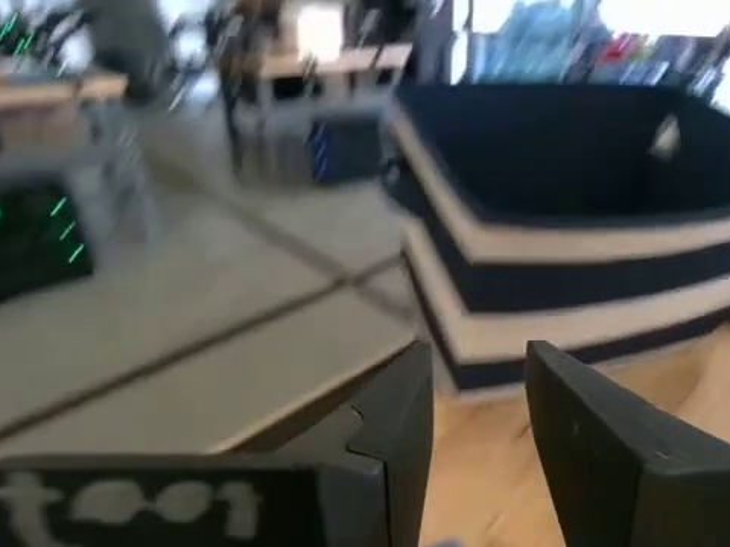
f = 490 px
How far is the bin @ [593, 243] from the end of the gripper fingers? 26.5 centimetres
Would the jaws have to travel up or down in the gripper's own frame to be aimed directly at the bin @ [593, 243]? down
